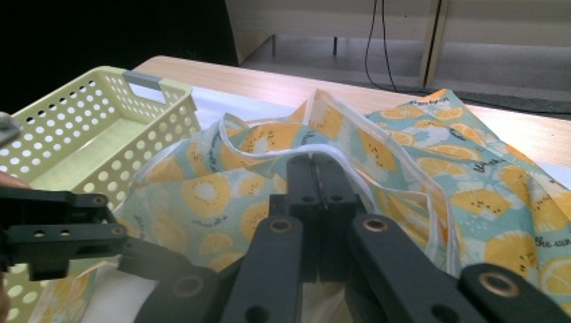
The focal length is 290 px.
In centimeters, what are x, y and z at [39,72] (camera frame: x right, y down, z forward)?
(-75.0, -27.3, 88.8)

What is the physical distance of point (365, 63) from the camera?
1.673 meters

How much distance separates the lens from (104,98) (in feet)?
1.426

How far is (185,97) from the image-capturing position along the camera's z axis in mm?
314

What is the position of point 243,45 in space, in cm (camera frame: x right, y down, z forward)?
(-27.9, -77.3, 194.2)

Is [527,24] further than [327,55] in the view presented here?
No

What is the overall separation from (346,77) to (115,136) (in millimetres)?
1398

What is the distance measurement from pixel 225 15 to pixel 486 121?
1244 millimetres

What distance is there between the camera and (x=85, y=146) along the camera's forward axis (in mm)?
424

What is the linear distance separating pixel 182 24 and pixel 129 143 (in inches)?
44.68

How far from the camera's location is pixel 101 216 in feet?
0.543

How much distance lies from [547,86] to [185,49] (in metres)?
1.619

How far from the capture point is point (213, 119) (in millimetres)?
430

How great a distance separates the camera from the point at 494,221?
0.760 ft

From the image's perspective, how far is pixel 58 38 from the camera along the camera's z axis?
899 millimetres

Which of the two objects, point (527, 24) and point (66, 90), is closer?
point (66, 90)

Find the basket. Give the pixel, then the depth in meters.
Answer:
(82,135), 0.421 meters

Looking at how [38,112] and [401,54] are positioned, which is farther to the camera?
[401,54]
